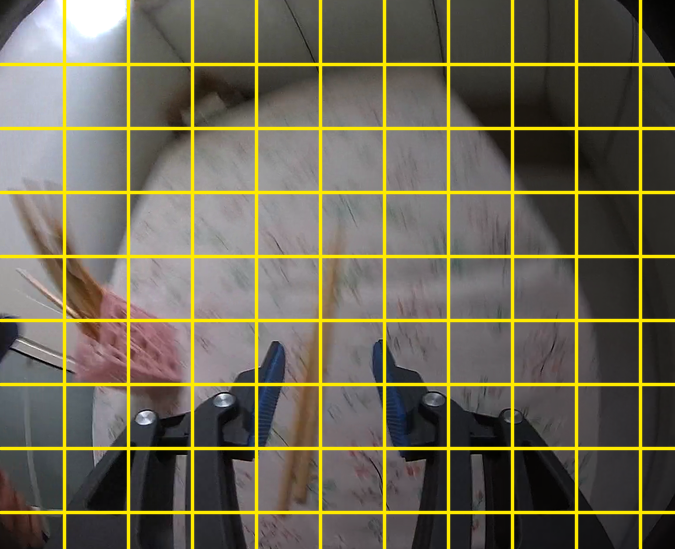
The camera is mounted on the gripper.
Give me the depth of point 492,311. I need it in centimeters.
18.1
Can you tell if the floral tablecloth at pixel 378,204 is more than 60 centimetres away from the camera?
no
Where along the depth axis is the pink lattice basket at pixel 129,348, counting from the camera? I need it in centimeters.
17.9
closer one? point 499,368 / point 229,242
point 499,368
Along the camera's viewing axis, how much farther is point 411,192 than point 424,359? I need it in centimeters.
6.7
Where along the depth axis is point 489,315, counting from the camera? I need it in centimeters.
18.1
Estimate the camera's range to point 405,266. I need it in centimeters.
22.1
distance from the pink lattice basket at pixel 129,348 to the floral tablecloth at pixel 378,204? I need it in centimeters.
27.0
